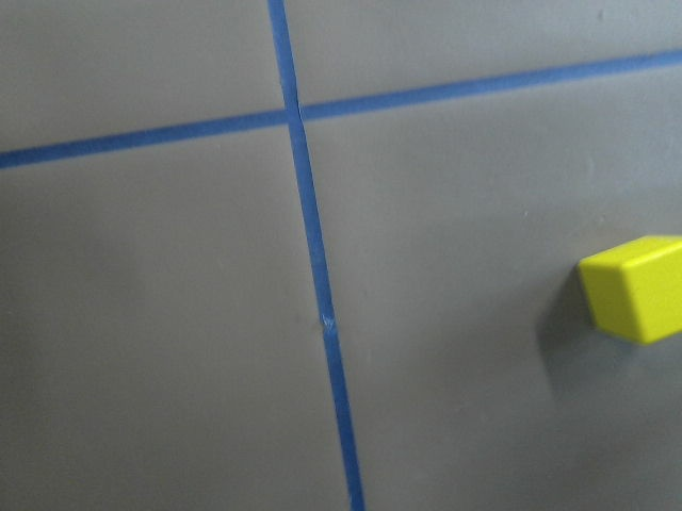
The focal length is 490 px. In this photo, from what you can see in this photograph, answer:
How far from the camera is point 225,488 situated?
35.1 cm

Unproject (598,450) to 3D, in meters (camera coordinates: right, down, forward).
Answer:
(0.192, 0.145, 0.368)

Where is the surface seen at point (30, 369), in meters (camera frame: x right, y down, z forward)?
(-0.211, 0.077, 0.335)

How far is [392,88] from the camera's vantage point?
1.205 feet

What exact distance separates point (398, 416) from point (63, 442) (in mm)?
232

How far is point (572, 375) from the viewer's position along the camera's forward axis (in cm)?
36.6

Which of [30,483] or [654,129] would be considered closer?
[30,483]

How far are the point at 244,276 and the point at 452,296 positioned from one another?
0.155 m

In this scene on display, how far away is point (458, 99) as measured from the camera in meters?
0.371

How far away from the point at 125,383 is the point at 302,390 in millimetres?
123

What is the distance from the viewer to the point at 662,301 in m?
0.310

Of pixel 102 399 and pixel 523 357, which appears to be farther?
pixel 523 357

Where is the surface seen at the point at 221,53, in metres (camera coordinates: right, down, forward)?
(-0.087, -0.147, 0.357)

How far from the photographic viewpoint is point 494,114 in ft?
1.227

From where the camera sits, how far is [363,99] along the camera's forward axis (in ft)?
1.198

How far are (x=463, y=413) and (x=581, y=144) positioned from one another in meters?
0.219

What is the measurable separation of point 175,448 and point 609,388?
0.319 metres

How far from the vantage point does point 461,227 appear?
1.240 feet

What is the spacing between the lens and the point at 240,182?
0.360 meters

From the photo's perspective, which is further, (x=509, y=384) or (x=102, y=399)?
(x=509, y=384)

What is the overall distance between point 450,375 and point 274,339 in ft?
0.431
